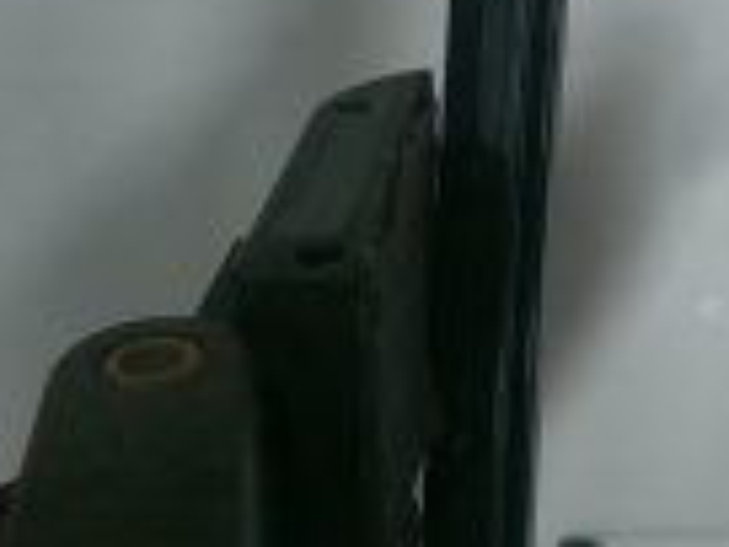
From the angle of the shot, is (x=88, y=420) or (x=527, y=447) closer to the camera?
(x=88, y=420)

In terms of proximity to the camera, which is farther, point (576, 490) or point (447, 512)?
point (576, 490)

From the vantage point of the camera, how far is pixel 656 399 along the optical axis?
14.3cm

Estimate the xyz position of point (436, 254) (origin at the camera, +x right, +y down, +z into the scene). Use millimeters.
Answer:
(6, -1, 88)

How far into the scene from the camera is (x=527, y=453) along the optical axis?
91mm

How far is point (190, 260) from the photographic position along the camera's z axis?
0.463 feet

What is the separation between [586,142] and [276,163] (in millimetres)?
37

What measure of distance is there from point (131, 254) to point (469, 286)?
0.212ft

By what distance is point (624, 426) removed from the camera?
0.144 m

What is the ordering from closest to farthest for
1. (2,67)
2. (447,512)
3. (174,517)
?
(174,517)
(447,512)
(2,67)

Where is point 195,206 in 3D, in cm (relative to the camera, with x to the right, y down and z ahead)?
(-1.9, -0.8, 14.0)

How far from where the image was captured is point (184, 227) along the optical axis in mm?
140

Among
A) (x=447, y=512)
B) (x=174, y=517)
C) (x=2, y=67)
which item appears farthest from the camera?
(x=2, y=67)

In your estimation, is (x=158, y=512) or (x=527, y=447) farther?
(x=527, y=447)

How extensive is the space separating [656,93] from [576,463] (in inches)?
1.84

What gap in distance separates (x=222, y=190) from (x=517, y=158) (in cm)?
6.2

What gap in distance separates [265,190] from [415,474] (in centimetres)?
6.0

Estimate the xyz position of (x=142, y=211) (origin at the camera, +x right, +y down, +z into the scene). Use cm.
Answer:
(-2.5, -0.7, 14.0)

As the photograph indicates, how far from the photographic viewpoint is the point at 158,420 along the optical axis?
0.230 ft

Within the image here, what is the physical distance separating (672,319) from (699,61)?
0.032m

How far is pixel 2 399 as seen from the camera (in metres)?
0.146

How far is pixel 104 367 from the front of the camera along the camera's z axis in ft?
0.247

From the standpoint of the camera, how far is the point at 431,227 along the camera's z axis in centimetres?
8.9
